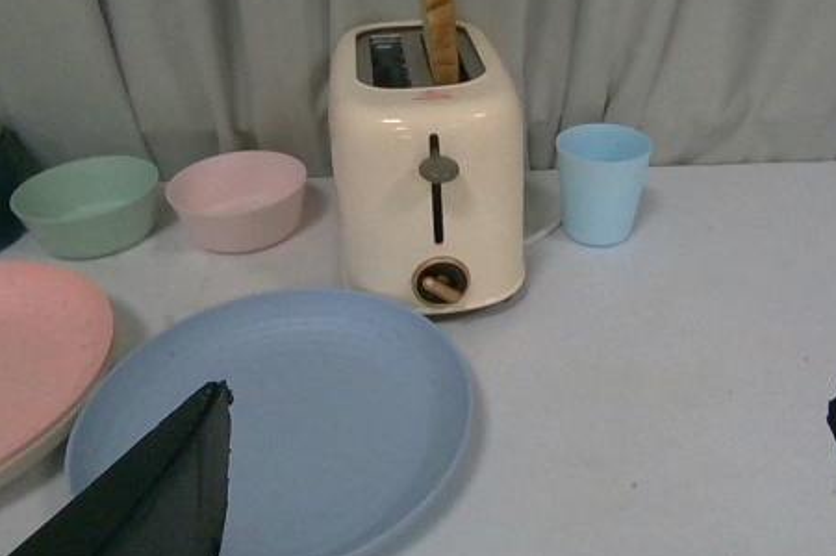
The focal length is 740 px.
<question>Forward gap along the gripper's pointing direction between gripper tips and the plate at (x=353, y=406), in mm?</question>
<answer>263mm</answer>
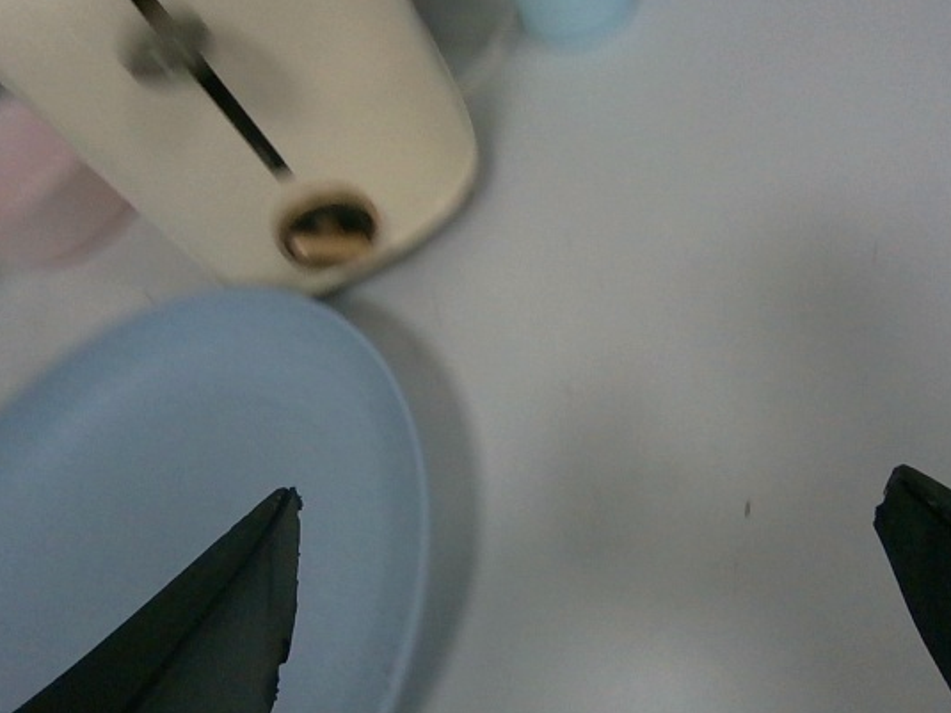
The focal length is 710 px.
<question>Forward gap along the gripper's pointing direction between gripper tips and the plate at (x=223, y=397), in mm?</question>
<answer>173mm</answer>
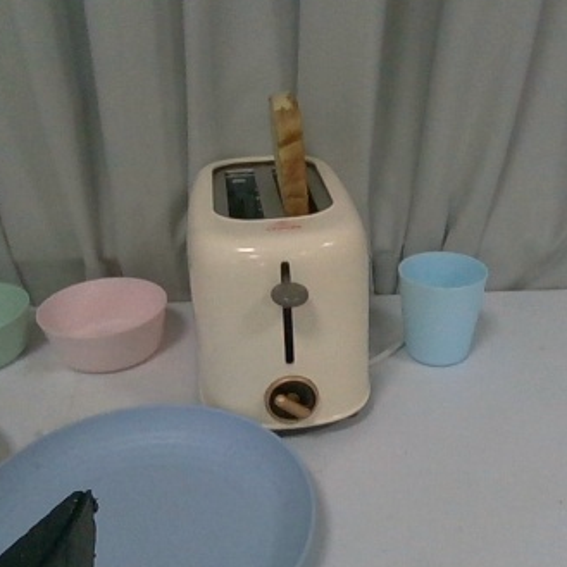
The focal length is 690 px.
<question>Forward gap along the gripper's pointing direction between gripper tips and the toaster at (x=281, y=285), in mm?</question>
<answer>338mm</answer>
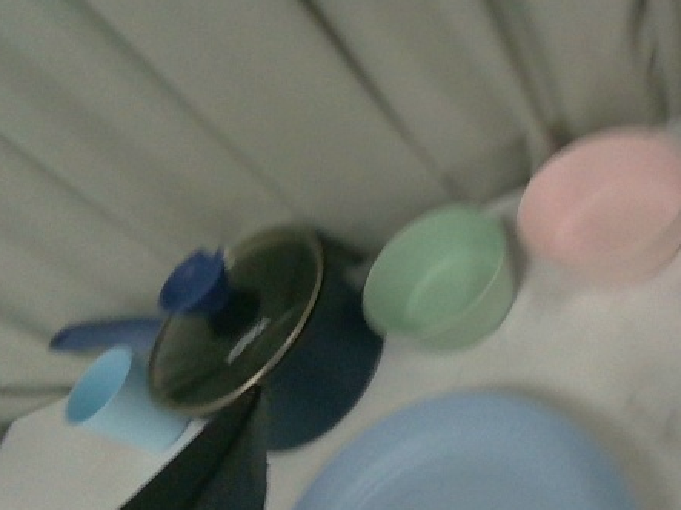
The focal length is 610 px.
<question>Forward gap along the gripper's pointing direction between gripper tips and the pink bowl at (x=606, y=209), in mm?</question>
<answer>304mm</answer>
